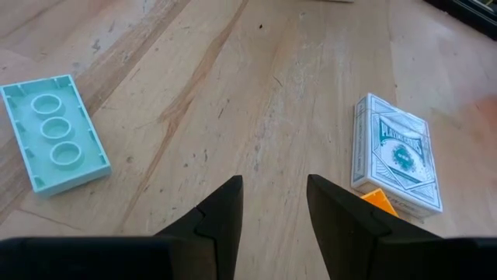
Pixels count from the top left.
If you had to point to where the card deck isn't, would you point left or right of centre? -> Left.
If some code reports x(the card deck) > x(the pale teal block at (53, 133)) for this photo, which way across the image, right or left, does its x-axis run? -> Right.
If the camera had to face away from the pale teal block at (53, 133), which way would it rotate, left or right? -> Right.
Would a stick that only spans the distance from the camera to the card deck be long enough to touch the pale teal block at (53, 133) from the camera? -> Yes.
